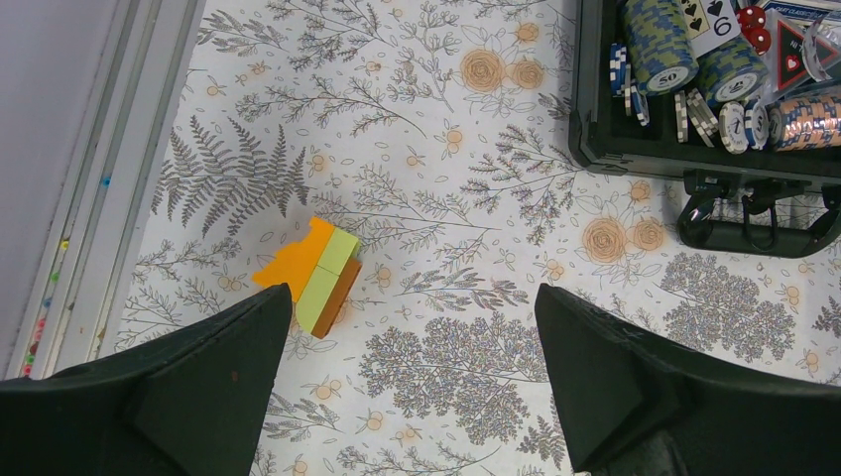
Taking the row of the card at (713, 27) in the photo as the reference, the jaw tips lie below it.
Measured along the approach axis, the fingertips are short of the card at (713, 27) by 23 centimetres.
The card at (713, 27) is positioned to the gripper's right.
